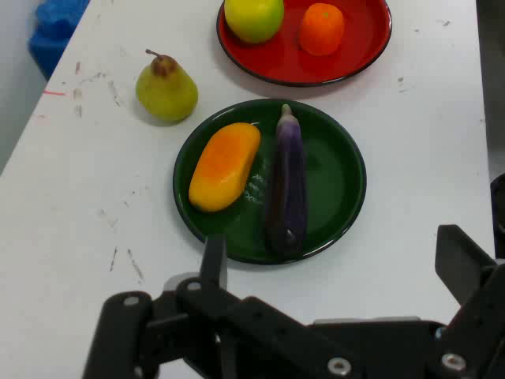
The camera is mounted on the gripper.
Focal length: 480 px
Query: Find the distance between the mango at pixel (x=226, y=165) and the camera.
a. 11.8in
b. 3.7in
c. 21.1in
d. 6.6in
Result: c
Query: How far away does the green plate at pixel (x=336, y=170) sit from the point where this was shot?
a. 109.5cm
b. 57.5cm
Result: b
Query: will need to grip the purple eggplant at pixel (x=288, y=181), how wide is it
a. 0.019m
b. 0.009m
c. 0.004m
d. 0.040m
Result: d
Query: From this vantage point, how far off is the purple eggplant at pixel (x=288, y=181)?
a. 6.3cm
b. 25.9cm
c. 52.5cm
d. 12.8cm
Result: c
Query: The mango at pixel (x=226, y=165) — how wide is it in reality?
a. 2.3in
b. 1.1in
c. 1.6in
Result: a
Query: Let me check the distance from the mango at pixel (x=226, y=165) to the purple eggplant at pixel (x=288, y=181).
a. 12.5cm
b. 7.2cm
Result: b
